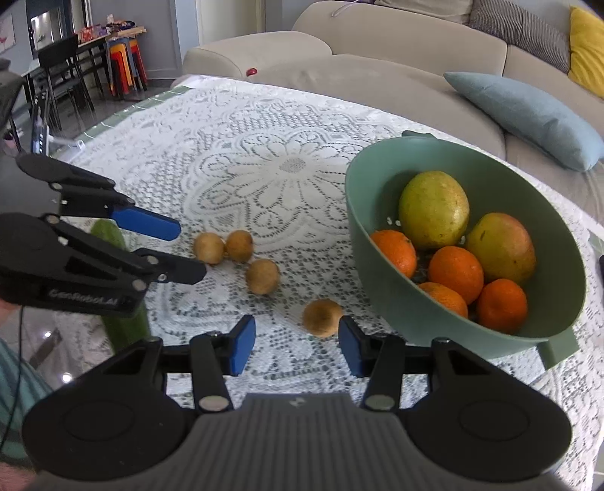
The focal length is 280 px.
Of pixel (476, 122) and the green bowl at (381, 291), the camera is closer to the green bowl at (381, 291).
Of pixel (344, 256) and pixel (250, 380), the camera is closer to pixel (250, 380).
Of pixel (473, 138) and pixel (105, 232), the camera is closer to pixel (105, 232).
